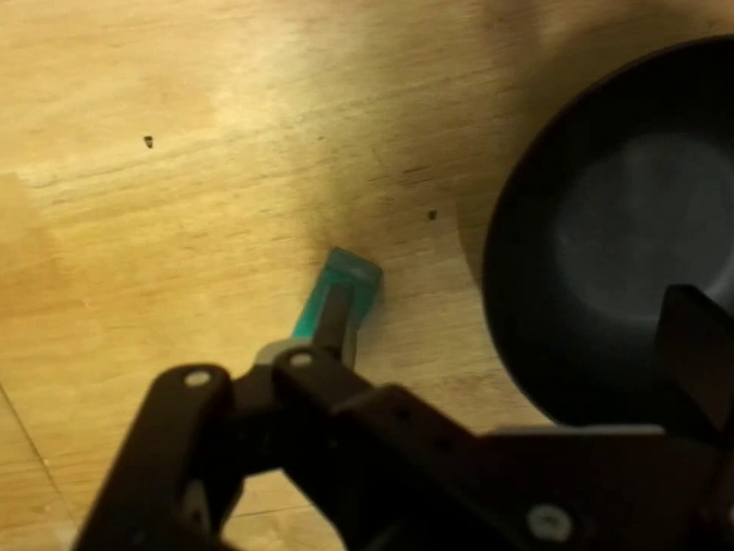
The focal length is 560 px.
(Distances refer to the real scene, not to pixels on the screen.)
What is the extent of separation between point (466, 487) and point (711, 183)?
21.7 cm

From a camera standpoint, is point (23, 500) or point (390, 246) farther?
point (23, 500)

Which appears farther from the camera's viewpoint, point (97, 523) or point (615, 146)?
point (615, 146)

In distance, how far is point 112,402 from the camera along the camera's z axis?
30.9 centimetres

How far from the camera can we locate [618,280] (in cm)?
24.7

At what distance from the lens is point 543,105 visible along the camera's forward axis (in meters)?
0.236

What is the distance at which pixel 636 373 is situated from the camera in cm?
24.0

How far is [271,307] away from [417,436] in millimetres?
204

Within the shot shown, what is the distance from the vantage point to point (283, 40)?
244 mm

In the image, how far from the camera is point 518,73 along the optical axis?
0.768 ft

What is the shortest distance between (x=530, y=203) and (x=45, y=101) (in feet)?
0.734

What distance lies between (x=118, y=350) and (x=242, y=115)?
13.9 centimetres

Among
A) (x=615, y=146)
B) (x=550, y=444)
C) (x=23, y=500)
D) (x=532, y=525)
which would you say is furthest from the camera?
(x=23, y=500)

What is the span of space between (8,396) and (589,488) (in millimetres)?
327

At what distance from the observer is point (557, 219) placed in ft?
0.790

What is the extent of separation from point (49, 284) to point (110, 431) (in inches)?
3.34

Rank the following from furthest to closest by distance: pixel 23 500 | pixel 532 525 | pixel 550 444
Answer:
pixel 23 500 > pixel 550 444 > pixel 532 525

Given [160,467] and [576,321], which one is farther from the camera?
[576,321]

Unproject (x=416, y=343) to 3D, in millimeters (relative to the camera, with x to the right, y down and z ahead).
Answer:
(25, 33, 275)

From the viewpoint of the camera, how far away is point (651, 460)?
86 mm

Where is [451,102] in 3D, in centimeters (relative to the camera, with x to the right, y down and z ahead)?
(3.7, -7.5, 24.1)

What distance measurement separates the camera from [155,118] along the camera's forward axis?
0.263 metres

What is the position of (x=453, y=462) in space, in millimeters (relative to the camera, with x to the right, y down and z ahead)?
(12, 26, 78)
